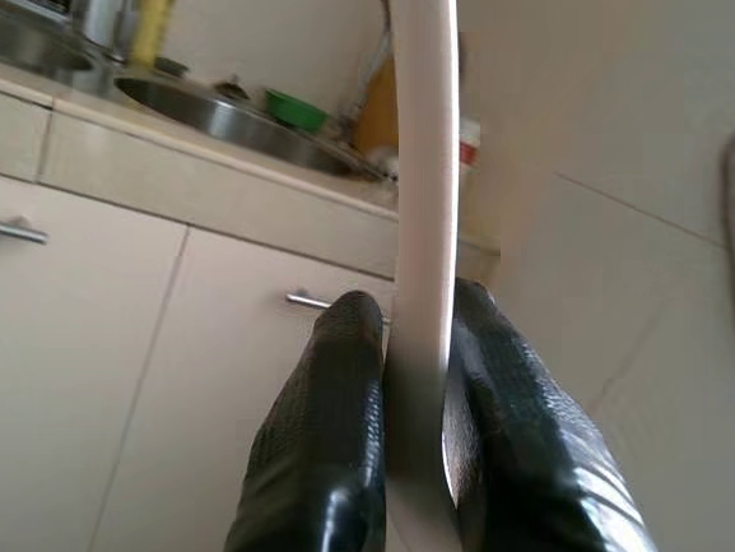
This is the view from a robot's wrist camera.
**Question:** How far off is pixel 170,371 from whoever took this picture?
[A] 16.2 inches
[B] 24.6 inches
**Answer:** [B]

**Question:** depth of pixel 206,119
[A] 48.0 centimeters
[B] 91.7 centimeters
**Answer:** [B]

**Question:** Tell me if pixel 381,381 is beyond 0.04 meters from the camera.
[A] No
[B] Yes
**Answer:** [B]

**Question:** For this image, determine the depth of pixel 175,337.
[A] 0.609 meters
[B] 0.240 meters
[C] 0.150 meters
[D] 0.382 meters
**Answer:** [A]

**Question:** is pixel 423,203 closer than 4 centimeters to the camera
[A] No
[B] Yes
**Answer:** [A]

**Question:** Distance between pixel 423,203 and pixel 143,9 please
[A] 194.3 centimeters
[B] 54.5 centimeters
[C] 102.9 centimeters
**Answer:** [C]

